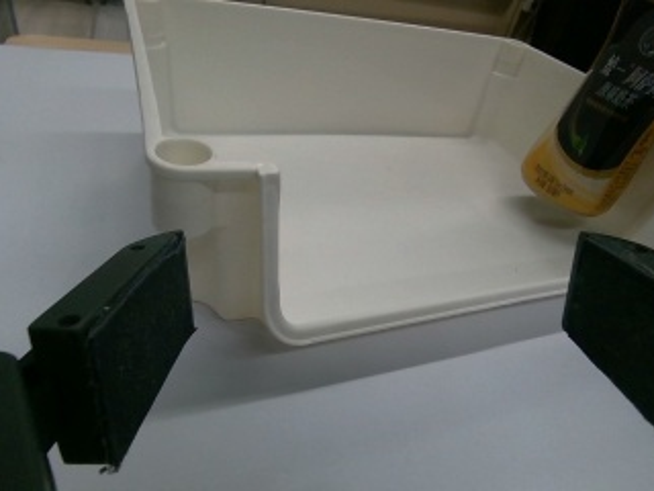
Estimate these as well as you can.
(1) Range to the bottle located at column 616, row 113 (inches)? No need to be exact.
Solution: about 9 inches
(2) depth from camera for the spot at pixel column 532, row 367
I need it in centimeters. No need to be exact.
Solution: about 19 centimeters
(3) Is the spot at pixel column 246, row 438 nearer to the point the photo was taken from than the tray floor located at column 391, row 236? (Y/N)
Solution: Y
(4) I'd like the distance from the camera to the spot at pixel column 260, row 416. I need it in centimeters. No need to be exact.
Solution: about 16 centimeters
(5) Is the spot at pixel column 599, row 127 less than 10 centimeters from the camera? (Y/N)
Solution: N
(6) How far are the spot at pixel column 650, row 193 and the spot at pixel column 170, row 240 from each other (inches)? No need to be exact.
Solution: about 11 inches
